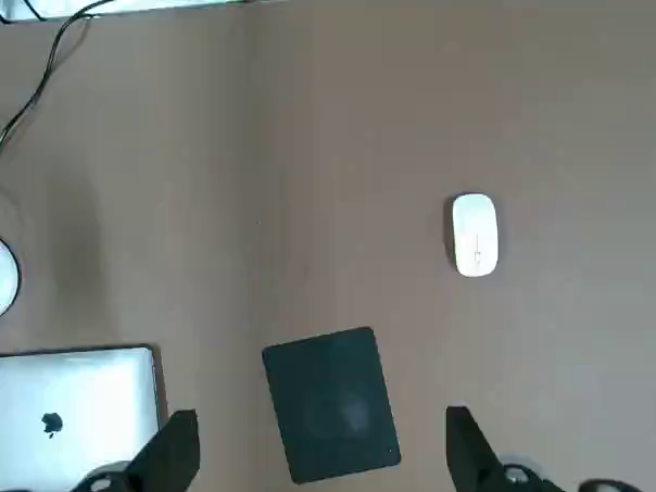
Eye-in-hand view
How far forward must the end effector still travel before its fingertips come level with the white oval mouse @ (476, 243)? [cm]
approx. 41.2 centimeters
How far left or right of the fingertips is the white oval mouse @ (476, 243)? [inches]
right: 7.0 inches
